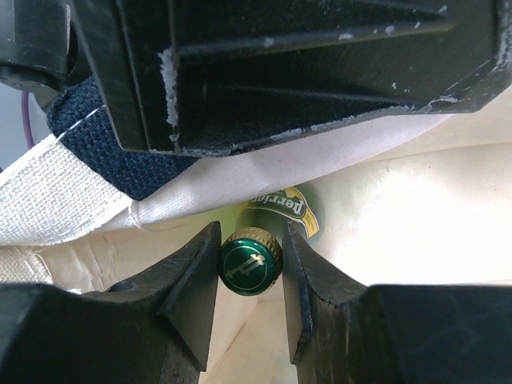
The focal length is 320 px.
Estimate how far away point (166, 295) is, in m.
0.065
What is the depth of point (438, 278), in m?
0.285
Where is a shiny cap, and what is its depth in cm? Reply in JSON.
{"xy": [251, 255], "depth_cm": 12.9}
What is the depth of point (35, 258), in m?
0.103
